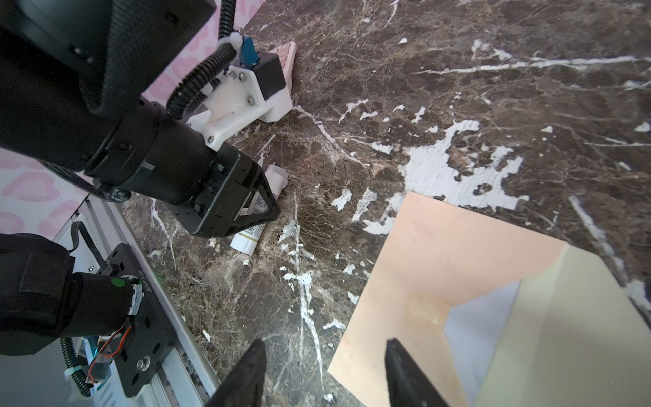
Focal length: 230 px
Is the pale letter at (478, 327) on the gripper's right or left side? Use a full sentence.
The side of the gripper that the pale letter at (478, 327) is on is the right.
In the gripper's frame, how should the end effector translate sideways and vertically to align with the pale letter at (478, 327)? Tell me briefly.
Move 10.9 cm to the right and 5.5 cm down.
